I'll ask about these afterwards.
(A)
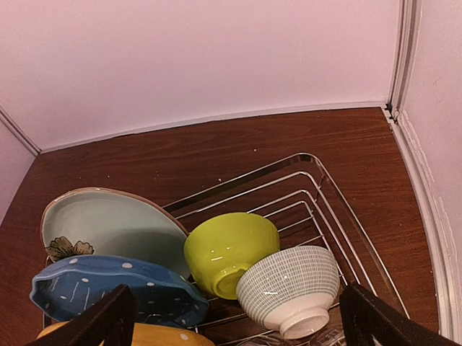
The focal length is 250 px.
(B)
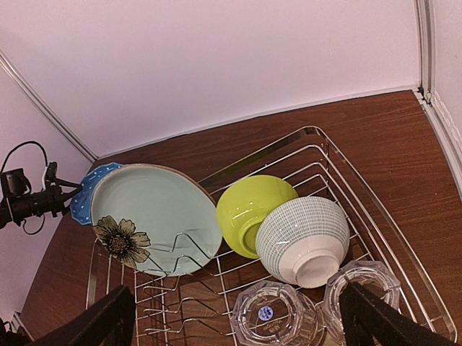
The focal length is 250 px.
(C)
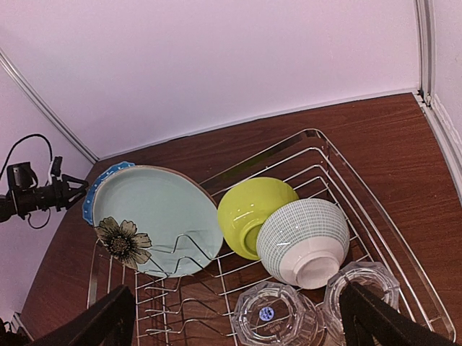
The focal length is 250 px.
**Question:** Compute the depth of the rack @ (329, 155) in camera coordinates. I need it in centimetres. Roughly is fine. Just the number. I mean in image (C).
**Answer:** 41

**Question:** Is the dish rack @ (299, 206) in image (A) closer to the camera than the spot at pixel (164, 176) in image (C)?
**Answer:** No.

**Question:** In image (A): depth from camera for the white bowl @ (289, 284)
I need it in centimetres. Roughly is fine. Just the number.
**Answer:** 19

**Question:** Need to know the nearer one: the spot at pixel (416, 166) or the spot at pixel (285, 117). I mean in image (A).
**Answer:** spot at pixel (416, 166)

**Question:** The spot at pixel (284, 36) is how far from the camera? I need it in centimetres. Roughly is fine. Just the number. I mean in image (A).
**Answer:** 39

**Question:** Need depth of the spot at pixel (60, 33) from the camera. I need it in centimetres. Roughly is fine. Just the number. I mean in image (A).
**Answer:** 39

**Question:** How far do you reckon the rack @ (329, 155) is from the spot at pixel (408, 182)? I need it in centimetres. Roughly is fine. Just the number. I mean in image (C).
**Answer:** 15

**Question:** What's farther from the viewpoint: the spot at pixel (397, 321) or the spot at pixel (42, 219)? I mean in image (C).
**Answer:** spot at pixel (42, 219)

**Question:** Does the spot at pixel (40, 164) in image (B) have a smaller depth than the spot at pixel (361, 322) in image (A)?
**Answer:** No.

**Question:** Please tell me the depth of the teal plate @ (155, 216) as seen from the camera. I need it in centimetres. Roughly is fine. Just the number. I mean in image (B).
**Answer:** 33

